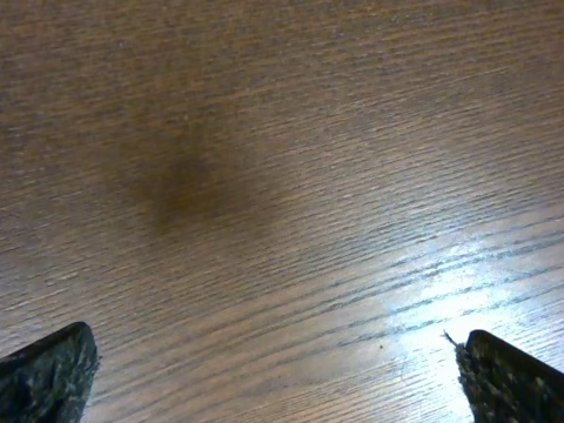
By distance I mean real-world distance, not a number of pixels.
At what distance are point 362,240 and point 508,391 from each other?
0.220ft

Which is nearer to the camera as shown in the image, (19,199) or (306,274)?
(19,199)

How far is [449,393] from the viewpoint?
15.8cm

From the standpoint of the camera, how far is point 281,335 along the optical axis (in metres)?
0.138

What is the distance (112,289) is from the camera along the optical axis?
0.404ft

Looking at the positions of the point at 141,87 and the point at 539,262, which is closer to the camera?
the point at 141,87

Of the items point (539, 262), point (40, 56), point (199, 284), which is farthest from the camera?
point (539, 262)

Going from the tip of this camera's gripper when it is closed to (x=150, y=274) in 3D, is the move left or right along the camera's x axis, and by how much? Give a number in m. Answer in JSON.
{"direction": "left", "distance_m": 0.043}

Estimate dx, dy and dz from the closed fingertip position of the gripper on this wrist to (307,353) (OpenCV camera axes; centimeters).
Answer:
(0.9, 1.9, 4.6)

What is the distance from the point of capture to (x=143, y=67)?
4.42 inches

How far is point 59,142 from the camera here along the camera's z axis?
112mm

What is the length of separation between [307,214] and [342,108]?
0.037 meters

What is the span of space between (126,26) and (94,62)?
1.4cm

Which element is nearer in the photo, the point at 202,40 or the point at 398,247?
the point at 202,40

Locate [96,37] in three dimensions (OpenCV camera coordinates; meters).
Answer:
(-0.052, -0.050, 0.108)

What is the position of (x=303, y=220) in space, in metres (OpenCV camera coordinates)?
(0.008, 0.003, 0.131)

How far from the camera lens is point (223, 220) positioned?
0.126m

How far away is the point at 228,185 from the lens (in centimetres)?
12.4

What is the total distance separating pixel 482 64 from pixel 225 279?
0.117m

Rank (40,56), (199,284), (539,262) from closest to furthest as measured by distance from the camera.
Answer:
(40,56) → (199,284) → (539,262)

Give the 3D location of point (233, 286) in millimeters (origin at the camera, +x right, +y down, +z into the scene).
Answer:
(-17, 26, 131)

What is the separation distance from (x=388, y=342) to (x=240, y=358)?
57 millimetres

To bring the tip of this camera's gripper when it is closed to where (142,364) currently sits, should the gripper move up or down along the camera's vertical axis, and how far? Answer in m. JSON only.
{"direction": "down", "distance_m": 0.018}

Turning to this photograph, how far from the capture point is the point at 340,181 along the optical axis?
13.1cm

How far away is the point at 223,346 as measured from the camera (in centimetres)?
13.4

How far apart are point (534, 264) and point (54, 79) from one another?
18.4cm

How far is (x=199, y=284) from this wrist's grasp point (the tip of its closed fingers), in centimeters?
4.5
